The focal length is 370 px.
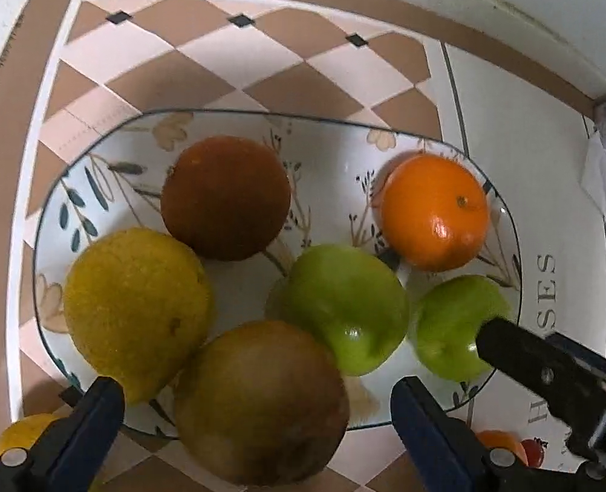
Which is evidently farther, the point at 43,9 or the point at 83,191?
the point at 43,9

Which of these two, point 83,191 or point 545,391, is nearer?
point 545,391

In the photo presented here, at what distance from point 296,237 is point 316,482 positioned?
0.144m

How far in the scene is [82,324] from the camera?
11.1cm

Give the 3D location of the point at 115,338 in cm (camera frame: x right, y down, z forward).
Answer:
(-6.3, 3.1, 11.1)

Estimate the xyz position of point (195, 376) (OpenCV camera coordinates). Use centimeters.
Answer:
(-3.7, 4.6, 12.0)

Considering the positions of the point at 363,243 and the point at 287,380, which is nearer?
the point at 287,380

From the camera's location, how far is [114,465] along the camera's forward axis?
157mm

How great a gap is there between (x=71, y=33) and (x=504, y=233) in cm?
31.7

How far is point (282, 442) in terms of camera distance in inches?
4.22

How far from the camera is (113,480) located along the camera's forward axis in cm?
15.5

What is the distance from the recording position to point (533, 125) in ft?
0.956

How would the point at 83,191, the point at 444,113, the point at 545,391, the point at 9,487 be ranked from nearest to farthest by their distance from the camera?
the point at 9,487
the point at 545,391
the point at 83,191
the point at 444,113

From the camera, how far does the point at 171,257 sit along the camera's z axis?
4.98 inches

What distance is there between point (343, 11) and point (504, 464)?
29.1cm

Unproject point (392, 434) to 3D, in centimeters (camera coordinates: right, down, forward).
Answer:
(5.9, 11.6, 20.6)

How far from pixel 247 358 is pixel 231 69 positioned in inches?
6.96

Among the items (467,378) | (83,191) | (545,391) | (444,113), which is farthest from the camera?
(444,113)

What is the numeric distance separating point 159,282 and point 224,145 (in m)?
0.061

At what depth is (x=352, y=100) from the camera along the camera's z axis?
23.1 centimetres

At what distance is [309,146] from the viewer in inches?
7.70

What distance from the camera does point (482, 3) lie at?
0.251 metres

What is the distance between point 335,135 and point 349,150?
0.49 inches
